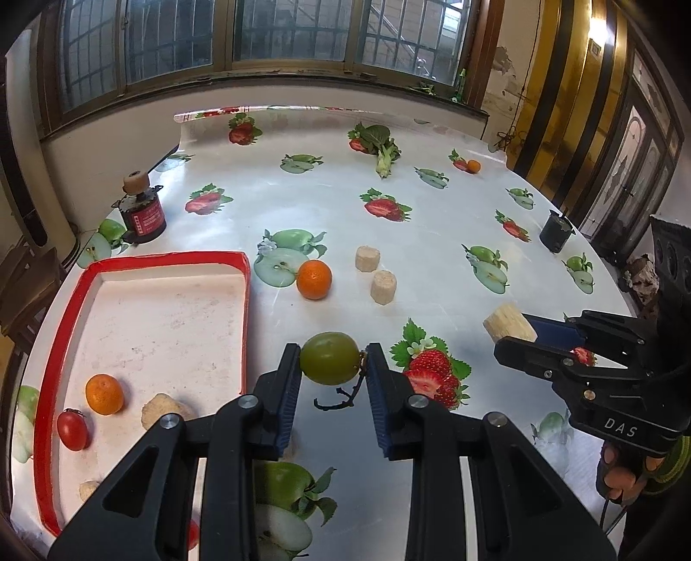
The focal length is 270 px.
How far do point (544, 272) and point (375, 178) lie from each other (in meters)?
0.343

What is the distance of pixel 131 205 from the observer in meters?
0.251

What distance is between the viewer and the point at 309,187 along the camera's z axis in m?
0.402

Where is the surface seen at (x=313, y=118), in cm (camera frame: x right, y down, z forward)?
(-4.0, -36.4, 50.7)

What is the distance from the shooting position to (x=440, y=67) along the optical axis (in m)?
1.050

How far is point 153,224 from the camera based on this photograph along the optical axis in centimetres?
28.3

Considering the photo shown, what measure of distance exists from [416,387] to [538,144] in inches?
61.78

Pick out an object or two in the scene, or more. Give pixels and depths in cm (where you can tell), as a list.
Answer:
- small orange (474, 166): 55.3 cm
- black cup (556, 231): 36.3 cm
- cork lid (135, 183): 23.6 cm
- leafy green vegetable (382, 151): 48.4 cm
- cherry tomato (74, 430)
- green grape (331, 358): 11.3 cm

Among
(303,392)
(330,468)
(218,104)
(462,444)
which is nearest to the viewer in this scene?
(462,444)

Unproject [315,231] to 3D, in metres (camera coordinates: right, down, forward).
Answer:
(-0.021, -0.063, 0.326)

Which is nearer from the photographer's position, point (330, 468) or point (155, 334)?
point (330, 468)

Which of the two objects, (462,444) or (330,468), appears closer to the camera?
(462,444)

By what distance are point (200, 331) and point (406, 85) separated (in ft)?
4.746

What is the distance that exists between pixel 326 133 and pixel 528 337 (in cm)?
56.3

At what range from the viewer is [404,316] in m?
0.255

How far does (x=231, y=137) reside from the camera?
495mm

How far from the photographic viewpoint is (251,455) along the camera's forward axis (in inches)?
2.53

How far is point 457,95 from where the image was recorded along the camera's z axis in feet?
3.422
